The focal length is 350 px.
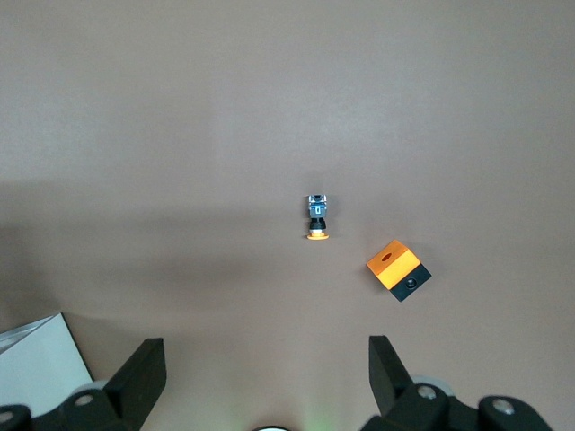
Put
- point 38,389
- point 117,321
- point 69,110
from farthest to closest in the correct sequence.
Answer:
point 117,321
point 69,110
point 38,389

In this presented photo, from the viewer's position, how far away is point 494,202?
64.1cm

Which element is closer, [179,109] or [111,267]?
[179,109]

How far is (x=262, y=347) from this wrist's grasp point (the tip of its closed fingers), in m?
0.554

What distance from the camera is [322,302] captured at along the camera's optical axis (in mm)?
667

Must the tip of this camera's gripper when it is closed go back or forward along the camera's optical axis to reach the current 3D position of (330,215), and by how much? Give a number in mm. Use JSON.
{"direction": "forward", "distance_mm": 473}

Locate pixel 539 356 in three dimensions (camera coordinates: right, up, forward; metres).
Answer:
(0.506, -0.284, 0.698)

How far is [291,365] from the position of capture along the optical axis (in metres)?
0.689

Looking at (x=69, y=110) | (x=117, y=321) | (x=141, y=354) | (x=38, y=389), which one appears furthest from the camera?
(x=117, y=321)

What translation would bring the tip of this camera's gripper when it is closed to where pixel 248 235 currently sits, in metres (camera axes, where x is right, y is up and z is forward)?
(-0.065, 0.025, 0.476)

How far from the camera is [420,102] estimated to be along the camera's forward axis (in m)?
0.607

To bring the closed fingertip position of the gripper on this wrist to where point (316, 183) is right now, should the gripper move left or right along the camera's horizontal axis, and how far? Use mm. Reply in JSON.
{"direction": "right", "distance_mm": 59}

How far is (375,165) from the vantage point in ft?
2.046

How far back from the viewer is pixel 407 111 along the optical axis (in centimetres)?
60.9

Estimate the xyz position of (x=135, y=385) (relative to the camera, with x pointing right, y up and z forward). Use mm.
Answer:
(-54, -59, 121)

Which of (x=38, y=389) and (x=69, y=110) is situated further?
(x=69, y=110)

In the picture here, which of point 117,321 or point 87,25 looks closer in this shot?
point 87,25

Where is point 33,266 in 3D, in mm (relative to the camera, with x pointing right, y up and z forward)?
(-474, -91, 637)

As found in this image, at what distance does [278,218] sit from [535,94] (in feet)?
1.663

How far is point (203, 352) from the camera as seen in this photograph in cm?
67.7

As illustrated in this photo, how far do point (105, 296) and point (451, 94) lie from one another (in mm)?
731

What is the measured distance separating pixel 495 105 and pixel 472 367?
51.2 cm

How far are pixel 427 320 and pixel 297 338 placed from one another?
0.840ft

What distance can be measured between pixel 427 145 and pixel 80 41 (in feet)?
2.037

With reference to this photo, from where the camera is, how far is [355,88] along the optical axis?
1.968ft

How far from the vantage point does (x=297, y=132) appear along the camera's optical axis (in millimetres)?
611

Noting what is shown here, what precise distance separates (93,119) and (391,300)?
0.633m
